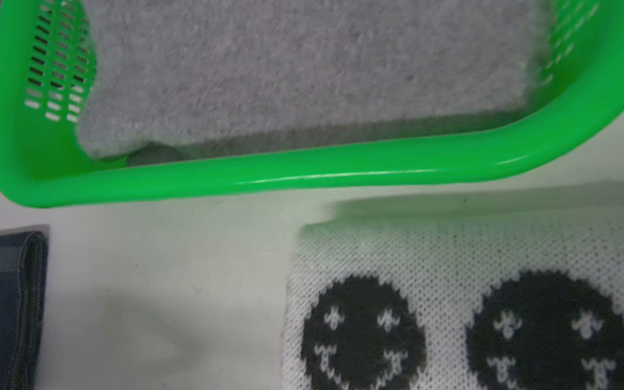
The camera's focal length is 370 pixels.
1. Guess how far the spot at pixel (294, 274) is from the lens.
20.9 cm from the camera.
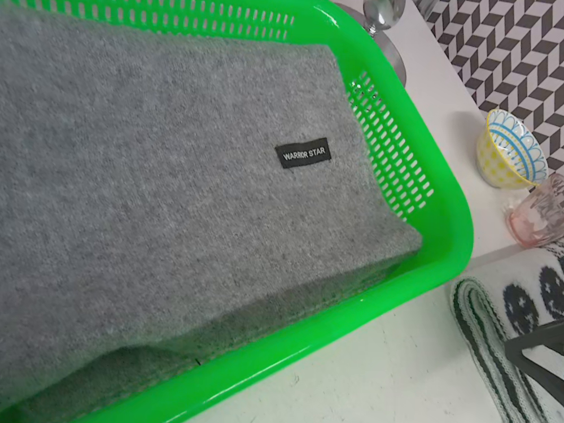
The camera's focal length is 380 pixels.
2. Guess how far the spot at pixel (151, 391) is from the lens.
16.0 cm from the camera.
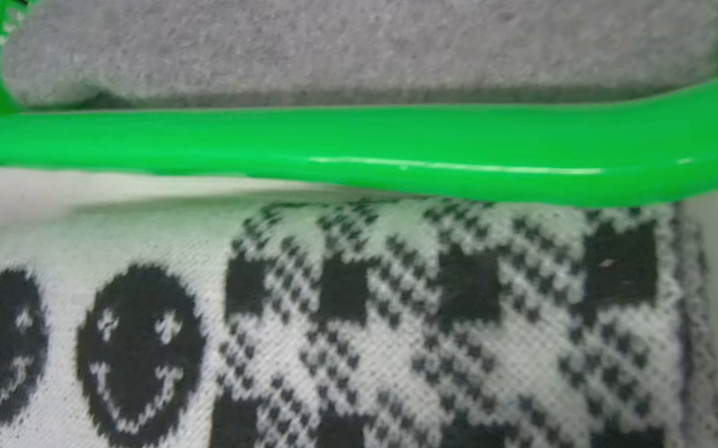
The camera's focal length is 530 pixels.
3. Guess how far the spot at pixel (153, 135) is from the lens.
14.9 cm from the camera.
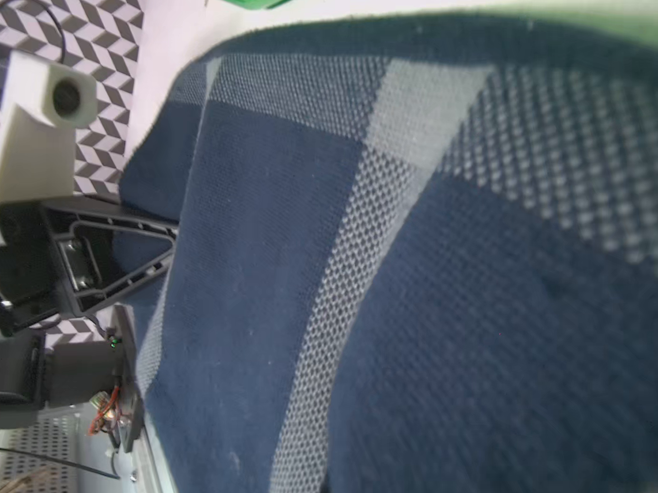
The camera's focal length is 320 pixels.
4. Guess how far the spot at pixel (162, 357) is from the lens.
18.3 cm from the camera.
